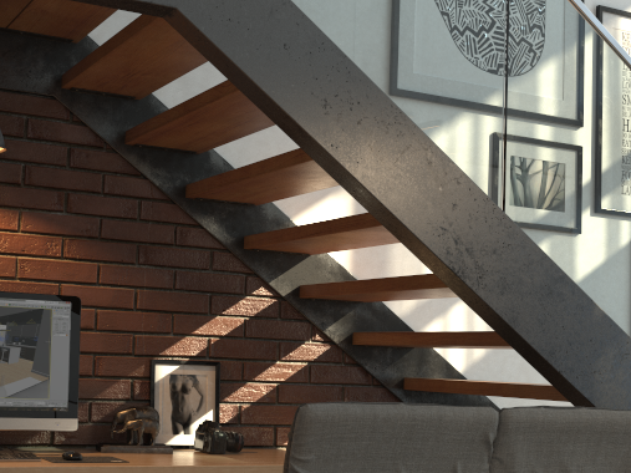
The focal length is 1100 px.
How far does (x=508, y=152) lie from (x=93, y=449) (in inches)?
69.6

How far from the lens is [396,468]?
9.86 feet

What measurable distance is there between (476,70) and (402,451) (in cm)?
121

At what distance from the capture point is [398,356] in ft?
15.0

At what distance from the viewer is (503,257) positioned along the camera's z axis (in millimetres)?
3372

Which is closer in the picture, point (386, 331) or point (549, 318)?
point (549, 318)

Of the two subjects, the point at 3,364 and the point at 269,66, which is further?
the point at 3,364

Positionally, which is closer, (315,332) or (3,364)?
(3,364)

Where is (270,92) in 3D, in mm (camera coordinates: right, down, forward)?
(-123, -394, 3033)

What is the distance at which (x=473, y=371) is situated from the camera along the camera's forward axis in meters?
4.76

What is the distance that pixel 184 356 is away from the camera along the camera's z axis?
4141 mm

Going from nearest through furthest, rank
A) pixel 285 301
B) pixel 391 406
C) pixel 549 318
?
pixel 391 406 → pixel 549 318 → pixel 285 301

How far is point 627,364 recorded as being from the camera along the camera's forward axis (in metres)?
3.58

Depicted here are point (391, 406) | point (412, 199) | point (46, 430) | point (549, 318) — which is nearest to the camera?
point (391, 406)

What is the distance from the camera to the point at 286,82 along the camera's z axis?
306 cm

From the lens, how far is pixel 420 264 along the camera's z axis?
184 inches

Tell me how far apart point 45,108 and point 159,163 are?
467 millimetres

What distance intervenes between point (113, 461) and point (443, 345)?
1225mm

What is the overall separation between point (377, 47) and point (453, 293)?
0.93 m

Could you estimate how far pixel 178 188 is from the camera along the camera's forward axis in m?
4.16

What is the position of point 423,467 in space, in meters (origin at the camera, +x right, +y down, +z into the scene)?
(0.30, 0.64, 3.05)

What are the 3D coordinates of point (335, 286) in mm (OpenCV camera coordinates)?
(74, 189, 4124)

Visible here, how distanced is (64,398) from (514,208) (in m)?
1.62
